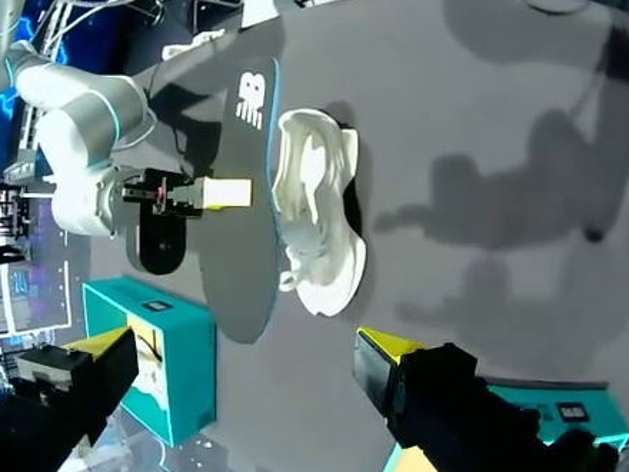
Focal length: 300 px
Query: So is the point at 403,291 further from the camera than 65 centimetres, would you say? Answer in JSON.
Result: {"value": false}
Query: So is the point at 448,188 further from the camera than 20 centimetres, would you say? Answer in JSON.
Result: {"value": true}
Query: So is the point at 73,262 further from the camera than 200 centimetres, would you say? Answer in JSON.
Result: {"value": true}
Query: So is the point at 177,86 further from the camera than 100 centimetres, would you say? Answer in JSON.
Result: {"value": false}
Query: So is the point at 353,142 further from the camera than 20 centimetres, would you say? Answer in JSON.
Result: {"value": true}
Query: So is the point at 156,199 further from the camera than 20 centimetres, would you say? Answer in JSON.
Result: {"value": true}
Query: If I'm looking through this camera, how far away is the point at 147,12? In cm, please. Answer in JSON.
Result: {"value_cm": 181.5}
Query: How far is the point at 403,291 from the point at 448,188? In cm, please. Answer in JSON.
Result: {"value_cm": 15.8}
